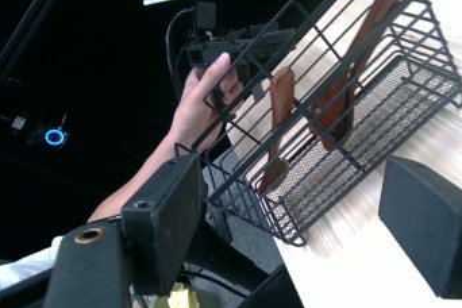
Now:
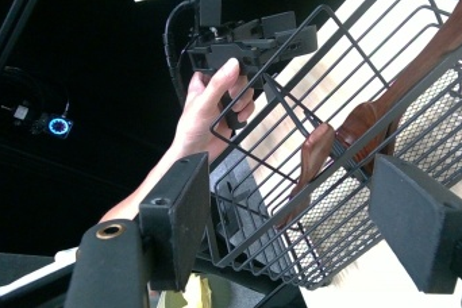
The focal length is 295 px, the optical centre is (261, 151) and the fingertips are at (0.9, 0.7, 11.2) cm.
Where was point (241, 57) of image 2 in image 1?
[231, 52]
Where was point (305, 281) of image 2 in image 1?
[283, 237]
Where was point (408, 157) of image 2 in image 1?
[366, 130]
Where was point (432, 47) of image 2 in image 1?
[366, 22]
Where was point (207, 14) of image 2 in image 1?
[203, 18]
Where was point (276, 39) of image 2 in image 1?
[261, 38]
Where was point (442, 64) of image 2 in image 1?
[372, 33]
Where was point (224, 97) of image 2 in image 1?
[216, 89]
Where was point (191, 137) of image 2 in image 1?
[186, 122]
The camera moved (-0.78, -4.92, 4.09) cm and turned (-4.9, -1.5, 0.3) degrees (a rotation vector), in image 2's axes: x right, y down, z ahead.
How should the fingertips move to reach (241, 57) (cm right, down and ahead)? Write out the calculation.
In image 1: (231, 52)
Lens distortion: small
Without the rotation = (231, 52) rotated by (4.9, 1.5, -0.3) degrees = (237, 23)
Parallax in y = 23 - 57 = -34 px
Pixels from centre = 23 - 151 = -128 px
Depth = (focal length * move down - pixels from centre * move ahead) / parallax = (295 * (-4.92) - (-128) * 4.09) / (-34) = (-1451.4 - (-523.52)) / (-34) = -927.88 / (-34) = 27.3 cm
Right of the camera = (x - centre x) * depth / focal length = (241 - 261) * 27.3 / 295 = -1.9 cm
Down from the camera = (y - centre y) * depth / focal length = (57 - 151) * 27.3 / 295 = -8.7 cm
From the fingertips = (right, down, depth) - fingertips = (-1.9, -8.7, 27.3) - (0.9, 0.7, 11.2) = (-2.8, -9.4, 16.1) cm
Between the fingers? no
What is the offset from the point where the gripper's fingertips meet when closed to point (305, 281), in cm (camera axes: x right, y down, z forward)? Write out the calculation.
In image 1: (283, 237)
Lens distortion: small
Without the rotation = (283, 237) rotated by (4.9, 1.5, -0.3) degrees = (291, 210)
Parallax in y = 210 - 281 = -71 px
Pixels from centre = 210 - 151 = 59 px
Depth = (focal length * move down - pixels from centre * move ahead) / parallax = (295 * (-4.92) - 59 * 4.09) / (-71) = (-1451.4 - 241.31) / (-71) = -1692.71 / (-71) = 23.8 cm
Right of the camera = (x - centre x) * depth / focal length = (305 - 261) * 23.8 / 295 = 3.5 cm
Down from the camera = (y - centre y) * depth / focal length = (281 - 151) * 23.8 / 295 = 10.5 cm
From the fingertips = (right, down, depth) - fingertips = (3.5, 10.5, 23.8) - (0.9, 0.7, 11.2) = (2.6, 9.8, 12.6) cm
Between the fingers? no
